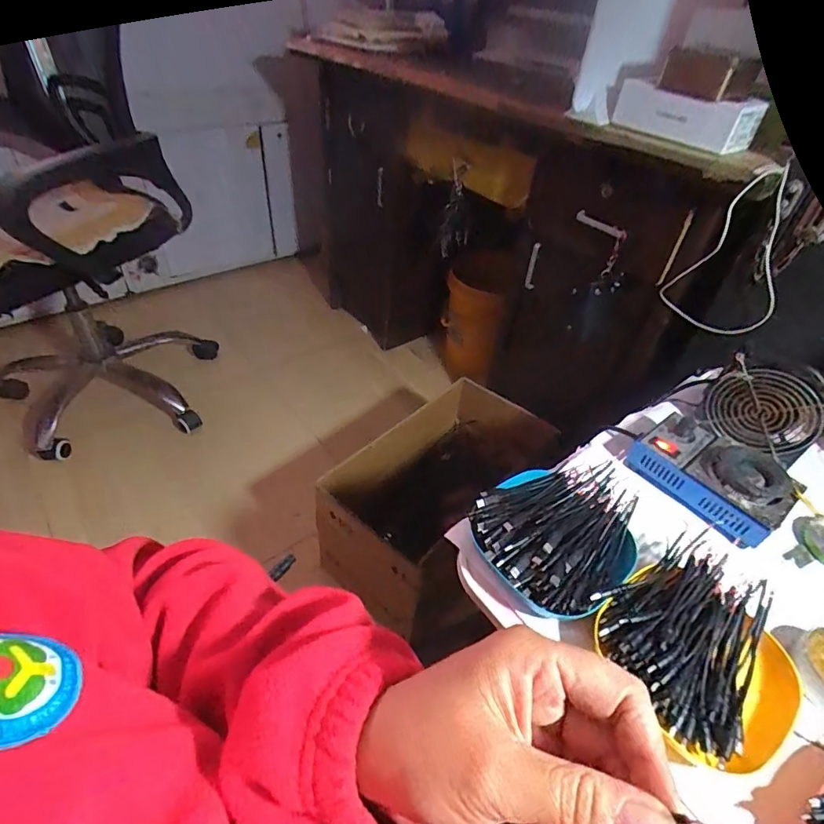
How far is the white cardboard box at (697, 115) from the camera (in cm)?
66.6
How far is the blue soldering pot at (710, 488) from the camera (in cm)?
52.8
